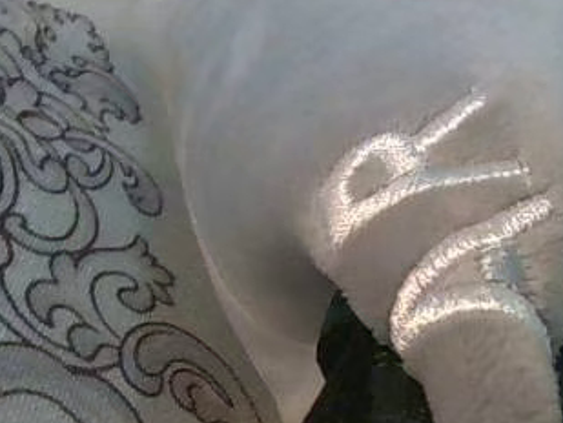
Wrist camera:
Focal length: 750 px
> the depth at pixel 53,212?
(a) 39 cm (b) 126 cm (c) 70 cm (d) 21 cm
(d) 21 cm
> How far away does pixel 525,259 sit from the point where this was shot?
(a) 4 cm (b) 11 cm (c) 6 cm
(c) 6 cm
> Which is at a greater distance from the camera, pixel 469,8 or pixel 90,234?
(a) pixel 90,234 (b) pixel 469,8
(a) pixel 90,234
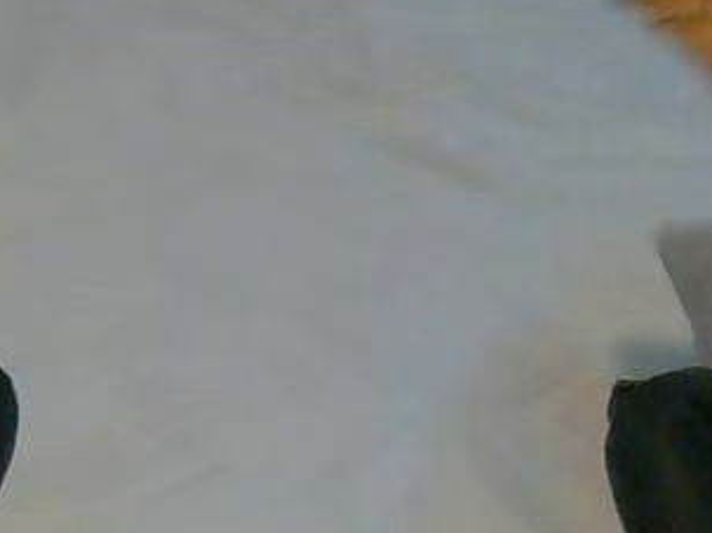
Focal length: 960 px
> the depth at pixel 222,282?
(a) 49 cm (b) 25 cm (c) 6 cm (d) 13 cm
(a) 49 cm
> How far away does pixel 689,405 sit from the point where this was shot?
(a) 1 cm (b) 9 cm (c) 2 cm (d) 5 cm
(b) 9 cm
